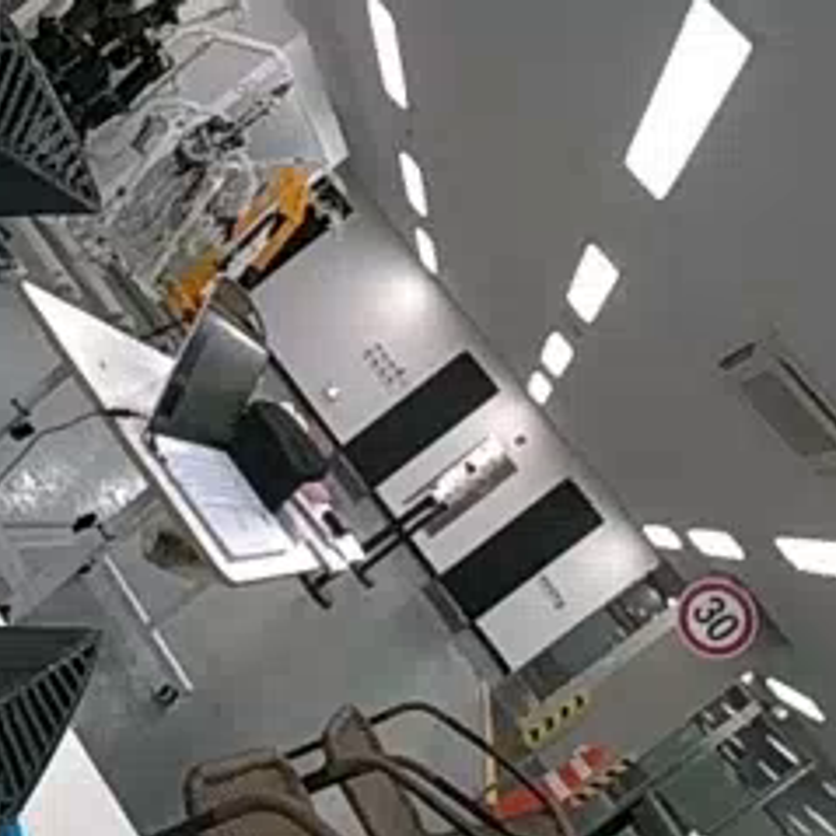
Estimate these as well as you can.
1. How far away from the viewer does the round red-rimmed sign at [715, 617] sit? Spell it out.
Fifteen feet
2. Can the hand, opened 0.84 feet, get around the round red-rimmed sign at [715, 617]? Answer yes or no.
No
